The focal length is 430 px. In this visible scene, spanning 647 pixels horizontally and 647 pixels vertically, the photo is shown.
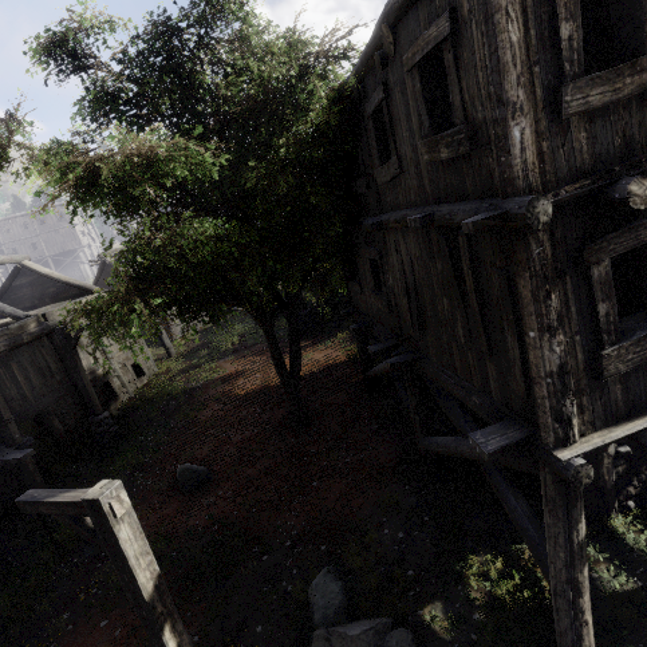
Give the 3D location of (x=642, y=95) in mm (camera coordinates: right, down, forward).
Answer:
(3333, -2385, 4524)

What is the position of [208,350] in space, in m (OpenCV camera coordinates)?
(-6.51, 1.50, 24.07)

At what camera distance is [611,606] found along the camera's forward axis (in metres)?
6.50

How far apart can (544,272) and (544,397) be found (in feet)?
4.65

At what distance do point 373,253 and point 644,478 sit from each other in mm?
6723

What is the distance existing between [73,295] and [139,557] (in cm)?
2036

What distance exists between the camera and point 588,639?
552cm

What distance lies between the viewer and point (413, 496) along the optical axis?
9679mm

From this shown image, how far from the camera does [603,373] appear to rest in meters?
4.85

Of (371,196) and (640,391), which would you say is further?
(371,196)

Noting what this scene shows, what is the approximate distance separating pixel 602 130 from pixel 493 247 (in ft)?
5.06

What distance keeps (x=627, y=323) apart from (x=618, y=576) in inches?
176

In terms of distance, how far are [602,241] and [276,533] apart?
345 inches

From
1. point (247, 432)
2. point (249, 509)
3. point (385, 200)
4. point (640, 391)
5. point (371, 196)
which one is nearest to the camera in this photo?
point (640, 391)

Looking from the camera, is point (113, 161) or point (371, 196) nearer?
point (113, 161)

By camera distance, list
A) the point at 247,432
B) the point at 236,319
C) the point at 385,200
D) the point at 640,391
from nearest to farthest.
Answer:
the point at 640,391 < the point at 385,200 < the point at 247,432 < the point at 236,319

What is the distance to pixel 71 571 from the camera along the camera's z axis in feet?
34.4

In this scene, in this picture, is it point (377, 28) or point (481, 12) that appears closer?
point (481, 12)

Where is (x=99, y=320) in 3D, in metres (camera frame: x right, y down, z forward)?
(-4.45, -0.06, 8.44)

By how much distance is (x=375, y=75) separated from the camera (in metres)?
7.24

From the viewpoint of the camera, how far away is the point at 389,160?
8021 mm

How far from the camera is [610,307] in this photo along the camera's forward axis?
4.77 meters

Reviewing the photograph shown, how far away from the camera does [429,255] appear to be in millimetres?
6866
